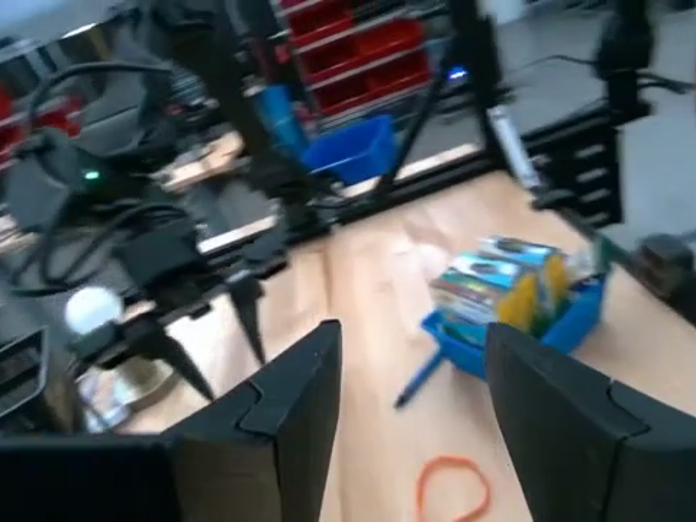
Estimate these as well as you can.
[INFO] the blue tray at pixel <576, 318> depth: 396 millimeters
[INFO] camera depth of pixel <415, 224>: 748 millimeters
[INFO] d_depth(pixel <605, 197>, pixel <70, 209>): 479 millimeters
[INFO] pixel <326, 312> depth from viewpoint: 623 millimeters
[INFO] pixel <676, 347> distance from viewpoint: 377 millimeters
